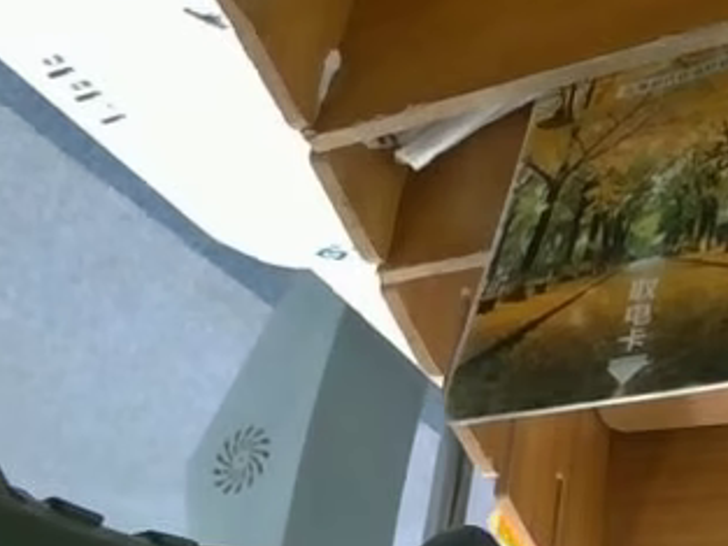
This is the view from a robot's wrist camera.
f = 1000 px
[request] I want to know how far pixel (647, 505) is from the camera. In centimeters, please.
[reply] ~23.0 centimeters
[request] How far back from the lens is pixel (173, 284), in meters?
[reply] ~2.147 meters
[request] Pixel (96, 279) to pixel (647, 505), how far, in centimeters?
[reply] ~206.1 centimeters
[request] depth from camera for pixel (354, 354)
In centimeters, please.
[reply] ~137.7 centimeters
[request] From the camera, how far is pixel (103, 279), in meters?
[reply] ~2.197 meters
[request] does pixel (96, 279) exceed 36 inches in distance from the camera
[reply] yes
